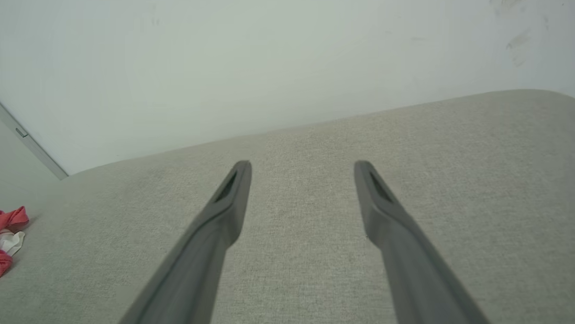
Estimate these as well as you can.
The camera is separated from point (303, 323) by 200 mm.
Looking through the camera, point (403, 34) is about 507 mm away.
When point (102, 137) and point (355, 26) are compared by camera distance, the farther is point (102, 137).
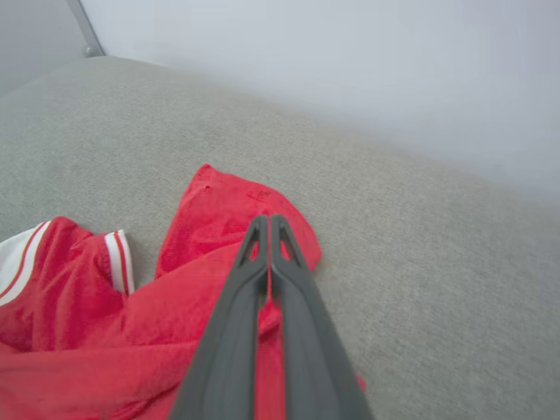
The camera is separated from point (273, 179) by 309 mm.
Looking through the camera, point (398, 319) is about 223 mm away.
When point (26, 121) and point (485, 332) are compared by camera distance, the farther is point (26, 121).
